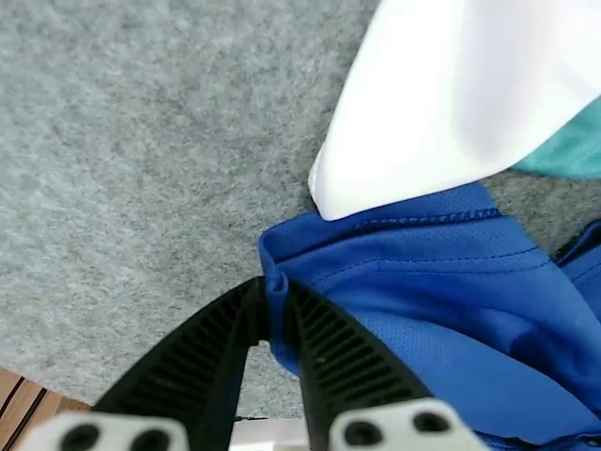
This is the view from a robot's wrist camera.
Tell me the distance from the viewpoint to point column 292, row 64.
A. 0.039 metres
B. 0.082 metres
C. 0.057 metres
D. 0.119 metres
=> D
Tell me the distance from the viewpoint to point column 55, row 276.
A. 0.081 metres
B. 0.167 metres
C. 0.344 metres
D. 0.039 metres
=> B
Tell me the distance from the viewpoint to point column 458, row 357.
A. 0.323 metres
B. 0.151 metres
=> B
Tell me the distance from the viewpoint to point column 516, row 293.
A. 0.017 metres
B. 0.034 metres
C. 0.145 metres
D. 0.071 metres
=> C
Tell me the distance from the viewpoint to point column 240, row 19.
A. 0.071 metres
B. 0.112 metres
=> B
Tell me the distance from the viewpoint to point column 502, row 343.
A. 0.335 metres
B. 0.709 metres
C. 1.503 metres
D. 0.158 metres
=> D
